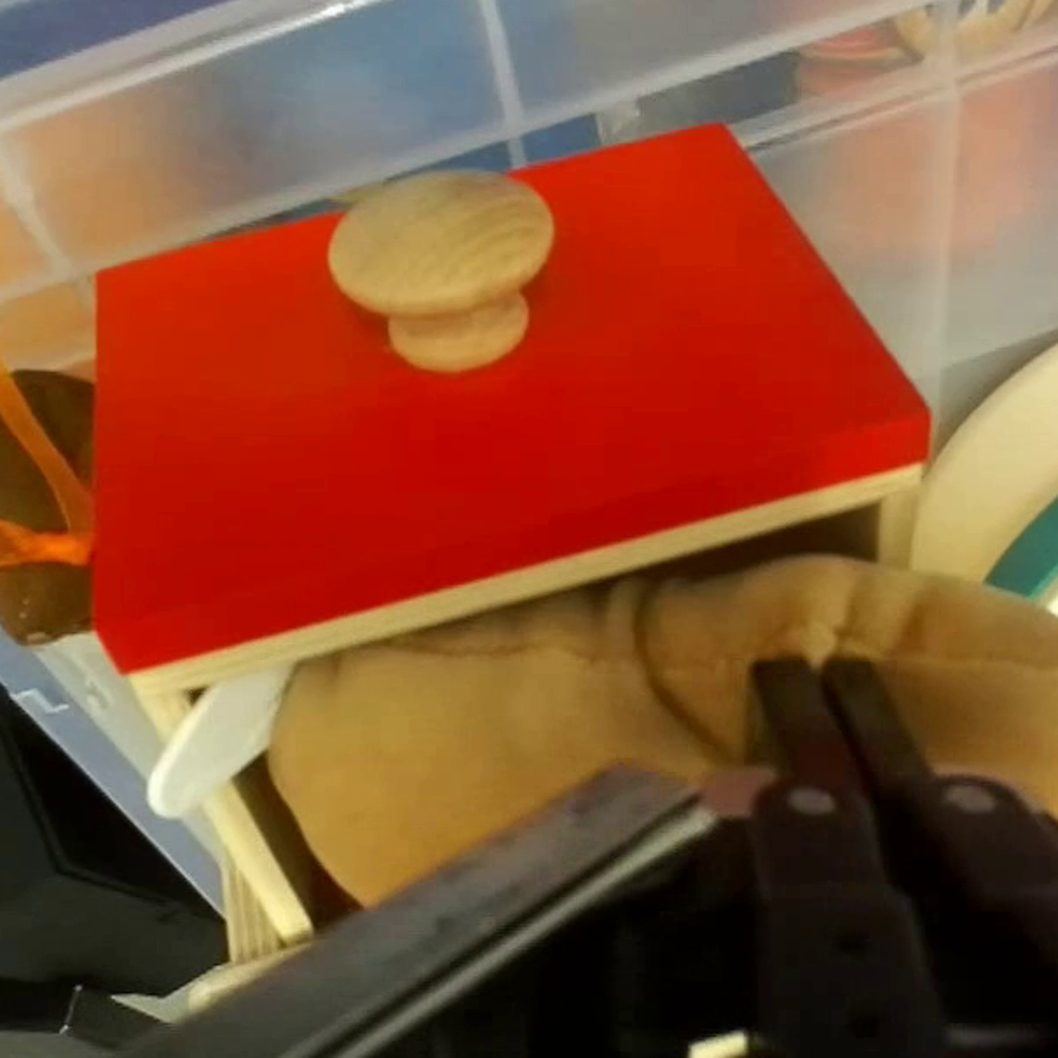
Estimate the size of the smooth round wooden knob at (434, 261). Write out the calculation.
Physical span ≈ 2.8 cm
Endpoints: (405, 359), (462, 172)
Span in the image = √((462 - 405)² + (359 - 172)²) = 195 px
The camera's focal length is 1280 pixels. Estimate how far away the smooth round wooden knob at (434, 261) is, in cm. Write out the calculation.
Distance = focal length × physical span / span in the image = 1280 × 2.8 / 195 = 18.4 cm
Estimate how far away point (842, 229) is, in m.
0.272
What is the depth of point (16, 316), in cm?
22.7
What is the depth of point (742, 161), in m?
0.219
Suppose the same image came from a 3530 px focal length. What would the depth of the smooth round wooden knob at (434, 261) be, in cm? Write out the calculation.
Distance = focal length × physical span / span in the image = 3530 × 2.8 / 195 = 50.7 cm
